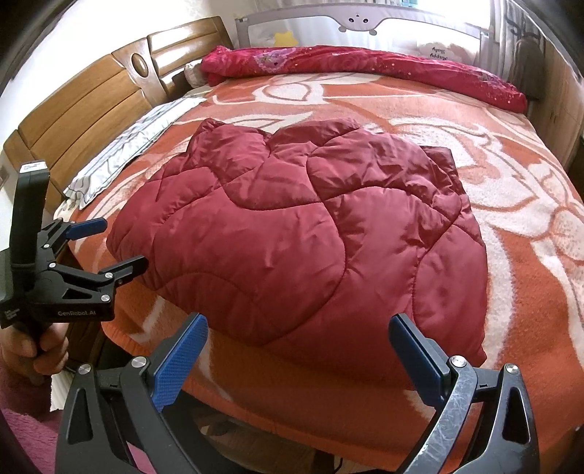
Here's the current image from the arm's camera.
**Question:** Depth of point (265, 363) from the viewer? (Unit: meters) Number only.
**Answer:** 0.229

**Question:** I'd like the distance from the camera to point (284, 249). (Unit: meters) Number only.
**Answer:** 0.180

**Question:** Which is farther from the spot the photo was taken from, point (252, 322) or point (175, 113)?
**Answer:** point (175, 113)

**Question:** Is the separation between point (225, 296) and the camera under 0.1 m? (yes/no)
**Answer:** No

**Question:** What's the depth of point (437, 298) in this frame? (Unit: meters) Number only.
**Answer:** 0.152

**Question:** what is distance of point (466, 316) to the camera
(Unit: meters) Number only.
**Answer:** 0.136

